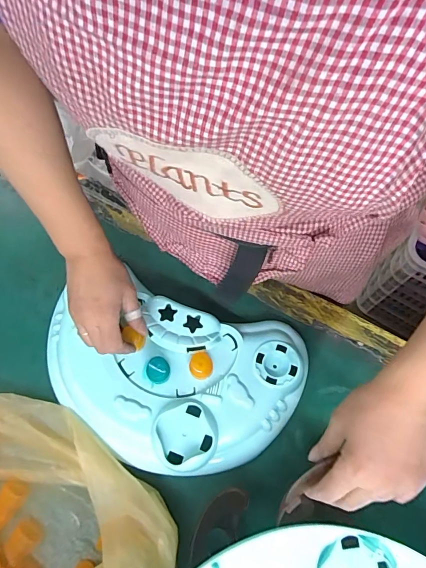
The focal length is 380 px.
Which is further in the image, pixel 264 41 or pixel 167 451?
pixel 167 451

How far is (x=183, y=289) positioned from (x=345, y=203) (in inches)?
14.15

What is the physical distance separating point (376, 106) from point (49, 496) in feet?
1.559

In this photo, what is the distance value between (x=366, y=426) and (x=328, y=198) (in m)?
0.191

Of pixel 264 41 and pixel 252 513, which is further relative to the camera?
pixel 252 513

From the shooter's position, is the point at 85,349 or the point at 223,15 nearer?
the point at 223,15

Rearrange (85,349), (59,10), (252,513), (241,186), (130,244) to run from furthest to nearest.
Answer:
(130,244) → (85,349) → (252,513) → (241,186) → (59,10)

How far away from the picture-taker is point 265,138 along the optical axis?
0.183 meters

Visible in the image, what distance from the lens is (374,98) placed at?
0.149 metres

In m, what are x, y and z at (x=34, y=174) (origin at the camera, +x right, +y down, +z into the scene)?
(-0.162, -0.099, 0.340)

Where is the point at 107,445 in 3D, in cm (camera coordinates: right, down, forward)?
(-11.8, 18.0, 41.9)

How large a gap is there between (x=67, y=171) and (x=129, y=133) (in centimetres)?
18.1

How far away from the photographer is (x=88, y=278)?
395mm

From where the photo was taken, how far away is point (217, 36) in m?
0.144

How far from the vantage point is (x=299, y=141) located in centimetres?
17.3

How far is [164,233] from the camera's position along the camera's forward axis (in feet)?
1.425

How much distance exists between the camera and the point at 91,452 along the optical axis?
1.326 feet

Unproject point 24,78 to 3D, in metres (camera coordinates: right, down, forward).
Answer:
(-0.158, -0.172, 0.314)

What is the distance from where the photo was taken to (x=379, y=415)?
0.292 m

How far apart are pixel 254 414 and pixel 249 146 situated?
324 millimetres

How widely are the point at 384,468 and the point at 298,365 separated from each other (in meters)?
0.182

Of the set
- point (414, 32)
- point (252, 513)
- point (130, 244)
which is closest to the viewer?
point (414, 32)

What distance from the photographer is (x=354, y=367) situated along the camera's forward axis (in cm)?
49.5
